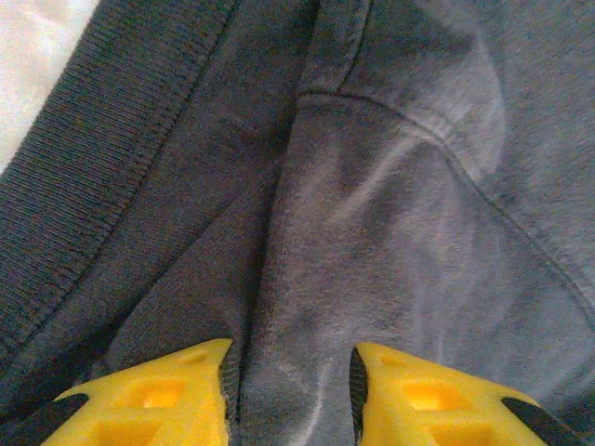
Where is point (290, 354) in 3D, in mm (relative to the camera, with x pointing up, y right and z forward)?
(-33, 0, 95)

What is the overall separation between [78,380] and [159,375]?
3.4 centimetres

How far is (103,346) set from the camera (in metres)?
0.090

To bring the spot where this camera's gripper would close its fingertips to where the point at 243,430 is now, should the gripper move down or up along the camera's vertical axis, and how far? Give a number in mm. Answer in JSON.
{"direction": "down", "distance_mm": 18}

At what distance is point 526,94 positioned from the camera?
0.122 m

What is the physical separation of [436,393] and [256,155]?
6.8 centimetres

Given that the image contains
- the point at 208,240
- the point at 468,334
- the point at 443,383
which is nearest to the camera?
the point at 443,383

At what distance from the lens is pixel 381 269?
104mm

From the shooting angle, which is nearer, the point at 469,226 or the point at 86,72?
the point at 86,72

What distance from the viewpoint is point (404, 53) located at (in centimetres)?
9.4

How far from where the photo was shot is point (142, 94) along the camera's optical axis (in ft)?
0.282

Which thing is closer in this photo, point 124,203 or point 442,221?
point 124,203

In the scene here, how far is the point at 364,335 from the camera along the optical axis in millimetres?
105

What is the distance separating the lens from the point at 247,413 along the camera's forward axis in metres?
0.093

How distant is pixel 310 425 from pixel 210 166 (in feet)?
0.242

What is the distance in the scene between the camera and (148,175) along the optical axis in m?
0.089

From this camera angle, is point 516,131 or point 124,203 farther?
point 516,131

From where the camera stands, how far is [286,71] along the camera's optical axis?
9.4 centimetres

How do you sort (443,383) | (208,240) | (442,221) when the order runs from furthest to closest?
1. (442,221)
2. (208,240)
3. (443,383)

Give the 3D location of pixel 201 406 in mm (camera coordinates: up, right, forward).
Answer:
(-31, -15, 62)

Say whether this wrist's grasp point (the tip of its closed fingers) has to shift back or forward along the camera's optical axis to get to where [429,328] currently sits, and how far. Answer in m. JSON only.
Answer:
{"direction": "forward", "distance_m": 0.026}

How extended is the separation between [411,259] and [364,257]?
17mm

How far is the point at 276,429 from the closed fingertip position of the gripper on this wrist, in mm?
20

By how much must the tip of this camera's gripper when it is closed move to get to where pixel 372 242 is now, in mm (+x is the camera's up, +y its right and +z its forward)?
(30, 22, 9)

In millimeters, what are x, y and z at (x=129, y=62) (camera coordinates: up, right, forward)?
(38, -37, 84)

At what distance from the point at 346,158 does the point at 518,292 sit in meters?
0.098

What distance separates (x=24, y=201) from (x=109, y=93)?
3.1 centimetres
